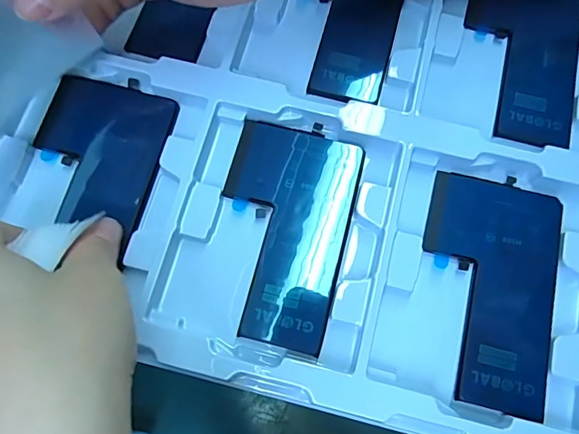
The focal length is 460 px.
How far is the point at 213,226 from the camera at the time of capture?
22.7 centimetres

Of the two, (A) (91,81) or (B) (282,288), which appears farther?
(A) (91,81)

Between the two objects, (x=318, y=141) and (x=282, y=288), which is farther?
(x=318, y=141)

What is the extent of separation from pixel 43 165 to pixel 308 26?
165 millimetres

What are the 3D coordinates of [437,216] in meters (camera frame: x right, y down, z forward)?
(0.075, 0.000, 0.232)

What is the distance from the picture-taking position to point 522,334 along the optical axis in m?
0.209

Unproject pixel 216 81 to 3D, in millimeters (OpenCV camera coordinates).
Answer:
(-38, -71, 248)

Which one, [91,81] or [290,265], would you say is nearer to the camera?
[290,265]

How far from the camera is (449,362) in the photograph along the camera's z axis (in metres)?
0.211

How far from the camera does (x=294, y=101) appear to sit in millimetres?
243

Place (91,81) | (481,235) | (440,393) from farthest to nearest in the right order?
(91,81)
(481,235)
(440,393)

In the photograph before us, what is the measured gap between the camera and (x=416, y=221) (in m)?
0.230

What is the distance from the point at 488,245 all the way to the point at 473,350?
0.052m

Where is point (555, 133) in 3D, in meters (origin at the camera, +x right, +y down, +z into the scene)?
(0.141, -0.044, 0.244)

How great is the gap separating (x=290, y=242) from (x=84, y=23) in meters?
0.142

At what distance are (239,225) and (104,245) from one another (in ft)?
0.211

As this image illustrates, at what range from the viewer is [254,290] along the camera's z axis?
0.709 feet

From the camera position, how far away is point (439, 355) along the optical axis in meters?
0.212

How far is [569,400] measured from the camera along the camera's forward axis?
0.202m

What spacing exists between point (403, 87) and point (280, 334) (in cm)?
15.0

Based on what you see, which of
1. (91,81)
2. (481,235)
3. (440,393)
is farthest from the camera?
(91,81)

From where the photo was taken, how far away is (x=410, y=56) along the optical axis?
26.0 centimetres

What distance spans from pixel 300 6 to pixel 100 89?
0.122m
